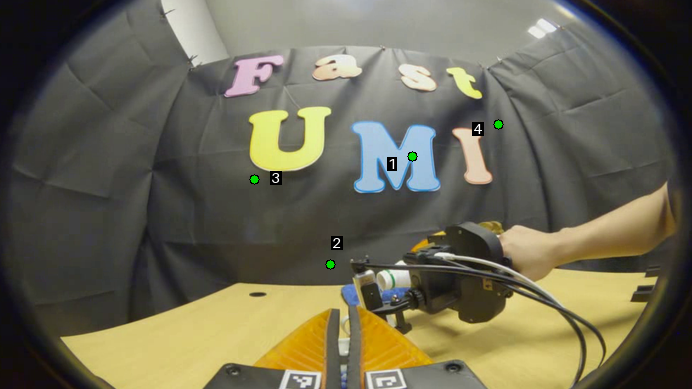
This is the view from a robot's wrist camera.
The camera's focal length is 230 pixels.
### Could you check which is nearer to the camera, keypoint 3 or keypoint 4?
Keypoint 3

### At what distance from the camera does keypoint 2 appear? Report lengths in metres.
0.790 m

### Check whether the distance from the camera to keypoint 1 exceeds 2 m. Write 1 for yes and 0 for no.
0

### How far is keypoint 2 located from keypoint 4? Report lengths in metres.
1.185 m

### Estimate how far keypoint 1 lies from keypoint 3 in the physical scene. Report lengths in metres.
0.645 m

